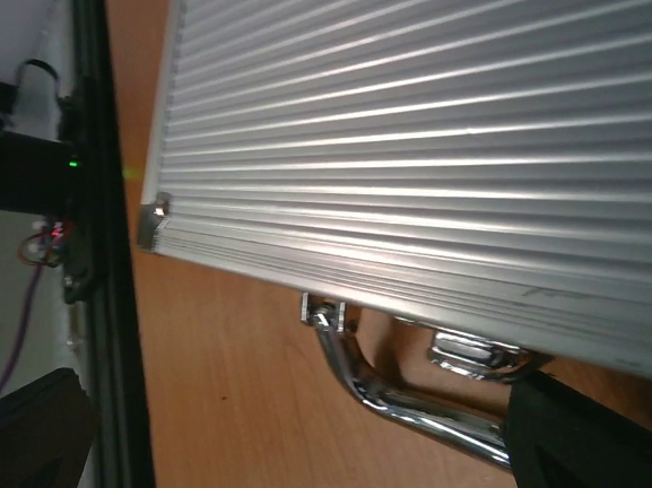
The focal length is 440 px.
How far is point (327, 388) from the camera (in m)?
0.162
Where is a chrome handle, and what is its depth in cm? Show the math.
Location: (472, 434)
Opposite edges: (302, 315), (502, 468)
Span in the image = sqrt((502 - 302)^2 + (468 - 315)^2) = 252 px
Physical span ≈ 6.7 cm
Depth = focal length * physical span / span in the image = 440 * 6.7 / 252 = 11.7 cm
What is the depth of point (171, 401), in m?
0.240
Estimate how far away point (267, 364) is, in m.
0.187
